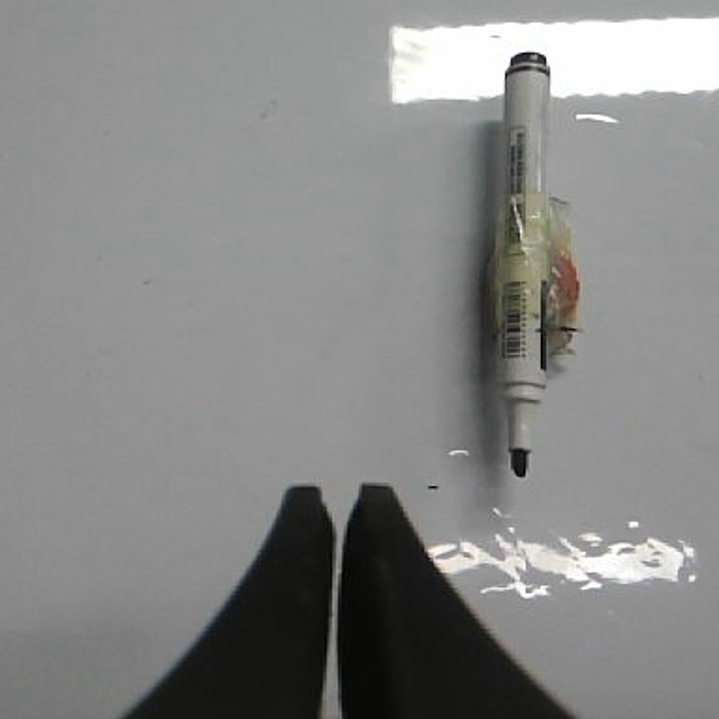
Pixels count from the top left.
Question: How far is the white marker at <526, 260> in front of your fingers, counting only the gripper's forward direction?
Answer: about 167 millimeters

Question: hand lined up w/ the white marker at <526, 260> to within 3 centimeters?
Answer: no

